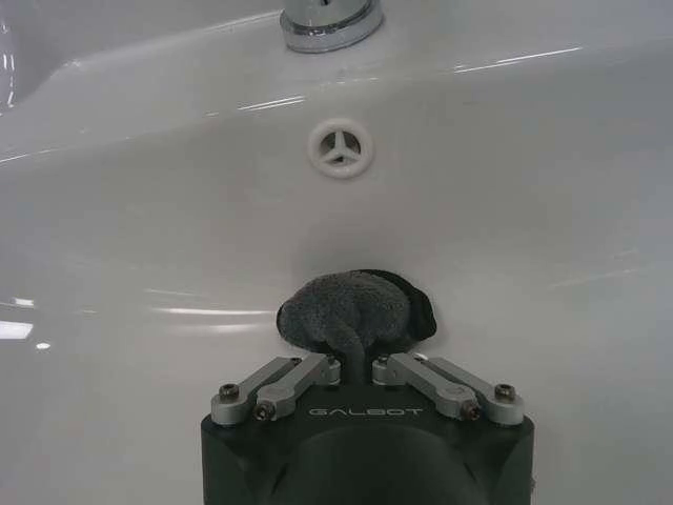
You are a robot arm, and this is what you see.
[request] Estimate the real-world distance between the spot at <530, 326> and the spot at <491, 148>.
1) 3 inches 2) 2 inches
[reply] 1
[request] Which sits closer to the camera, the spot at <604, 470> or the spot at <530, 326>, in this frame?
1) the spot at <530, 326> 2) the spot at <604, 470>
[reply] 2
[request] How far is the spot at <406, 148> from the spot at <604, 470>?
1) 14 inches 2) 4 inches 3) 9 inches 4) 6 inches
[reply] 4
